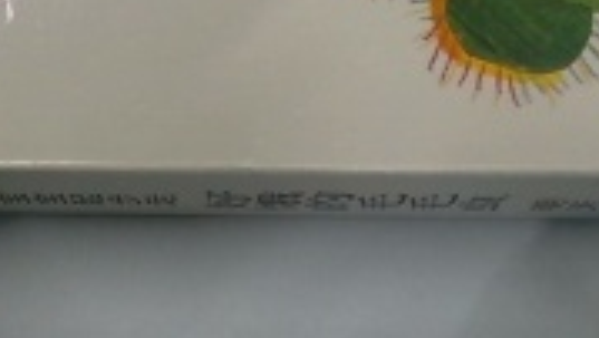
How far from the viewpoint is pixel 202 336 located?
0.315 feet

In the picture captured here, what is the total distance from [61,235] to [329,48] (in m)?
0.04

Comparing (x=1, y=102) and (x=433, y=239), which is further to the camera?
(x=433, y=239)

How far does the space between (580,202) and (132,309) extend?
0.06 meters

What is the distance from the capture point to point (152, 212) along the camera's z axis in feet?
0.33

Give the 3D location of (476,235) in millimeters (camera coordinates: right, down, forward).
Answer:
(25, 10, 107)

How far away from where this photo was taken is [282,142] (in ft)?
0.27

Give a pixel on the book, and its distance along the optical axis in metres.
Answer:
[282, 61], 0.092 metres

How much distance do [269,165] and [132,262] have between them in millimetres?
31

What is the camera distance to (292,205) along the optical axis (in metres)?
0.10

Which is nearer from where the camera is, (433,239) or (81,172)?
(81,172)

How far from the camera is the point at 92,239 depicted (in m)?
0.10

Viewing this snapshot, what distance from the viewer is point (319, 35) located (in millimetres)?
94

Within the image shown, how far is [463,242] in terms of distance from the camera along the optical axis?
0.347ft

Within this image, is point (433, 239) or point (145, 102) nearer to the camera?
point (145, 102)

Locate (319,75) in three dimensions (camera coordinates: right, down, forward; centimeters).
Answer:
(0.2, -1.2, 9.3)

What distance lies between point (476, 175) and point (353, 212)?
0.03 meters

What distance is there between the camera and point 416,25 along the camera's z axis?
95 millimetres
